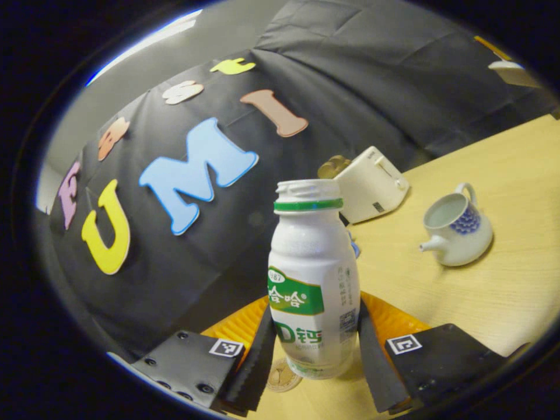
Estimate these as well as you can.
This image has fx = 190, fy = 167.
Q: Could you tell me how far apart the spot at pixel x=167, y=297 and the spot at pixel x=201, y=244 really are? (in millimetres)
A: My estimate is 237 mm.
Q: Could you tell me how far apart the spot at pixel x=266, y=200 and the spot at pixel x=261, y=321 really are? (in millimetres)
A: My estimate is 465 mm.
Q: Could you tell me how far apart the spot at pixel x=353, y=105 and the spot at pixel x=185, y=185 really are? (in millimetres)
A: My estimate is 776 mm.
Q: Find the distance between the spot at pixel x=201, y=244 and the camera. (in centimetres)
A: 49 cm from the camera.
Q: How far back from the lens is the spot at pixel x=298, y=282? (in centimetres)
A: 8 cm.
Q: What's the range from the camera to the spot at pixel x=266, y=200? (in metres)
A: Roughly 0.55 m.
